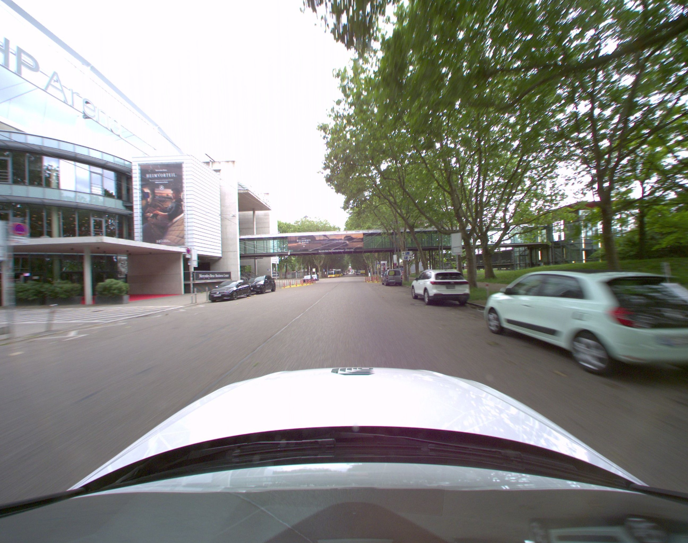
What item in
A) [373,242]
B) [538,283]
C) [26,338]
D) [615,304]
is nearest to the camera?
[615,304]

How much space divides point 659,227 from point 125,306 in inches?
1570

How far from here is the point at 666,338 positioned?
11.3 feet

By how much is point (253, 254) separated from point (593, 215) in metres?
38.9

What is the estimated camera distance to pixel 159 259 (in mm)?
26139

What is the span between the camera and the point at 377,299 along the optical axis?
14.5 m

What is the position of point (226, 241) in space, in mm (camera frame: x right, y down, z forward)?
(-16823, -3909, 35351)

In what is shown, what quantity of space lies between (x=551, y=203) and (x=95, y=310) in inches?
1546

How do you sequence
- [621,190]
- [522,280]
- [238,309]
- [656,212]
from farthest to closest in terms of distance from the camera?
[656,212], [621,190], [238,309], [522,280]

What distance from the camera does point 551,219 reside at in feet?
90.3

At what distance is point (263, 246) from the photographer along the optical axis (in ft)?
132

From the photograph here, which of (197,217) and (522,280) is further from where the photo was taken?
(197,217)

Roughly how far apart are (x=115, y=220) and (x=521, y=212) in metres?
44.3

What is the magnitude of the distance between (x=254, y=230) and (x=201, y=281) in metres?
19.8

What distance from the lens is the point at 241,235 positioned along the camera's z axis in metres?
41.0

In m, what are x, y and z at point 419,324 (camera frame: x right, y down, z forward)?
(2.03, 1.55, 7.43)

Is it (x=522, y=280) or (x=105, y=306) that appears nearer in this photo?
(x=522, y=280)

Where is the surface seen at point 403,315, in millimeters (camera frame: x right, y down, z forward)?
(1918, 1587, 9003)

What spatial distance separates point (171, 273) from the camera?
85.8 ft

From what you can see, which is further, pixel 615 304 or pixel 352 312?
pixel 352 312

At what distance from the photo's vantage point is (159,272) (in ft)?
85.6

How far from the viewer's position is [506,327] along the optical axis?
5968 mm

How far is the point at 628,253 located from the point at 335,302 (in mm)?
34684
